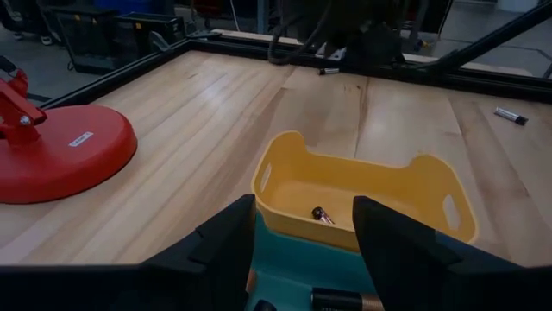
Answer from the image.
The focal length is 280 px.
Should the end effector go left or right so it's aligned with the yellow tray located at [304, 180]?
Right
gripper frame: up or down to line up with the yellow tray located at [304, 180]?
Down
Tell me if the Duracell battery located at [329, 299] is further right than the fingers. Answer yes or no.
Yes
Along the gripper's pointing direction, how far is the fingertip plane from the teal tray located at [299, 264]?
Approximately 7 centimetres
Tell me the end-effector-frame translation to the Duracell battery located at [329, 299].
2 centimetres to the right / 10 centimetres down / 5 centimetres forward
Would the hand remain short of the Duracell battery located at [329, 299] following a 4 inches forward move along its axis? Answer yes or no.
No
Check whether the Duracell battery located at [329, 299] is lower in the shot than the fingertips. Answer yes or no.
Yes
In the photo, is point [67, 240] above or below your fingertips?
Below
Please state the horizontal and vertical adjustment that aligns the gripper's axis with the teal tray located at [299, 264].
1 centimetre to the right / 9 centimetres down
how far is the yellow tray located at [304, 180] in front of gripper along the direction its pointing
Approximately 16 centimetres
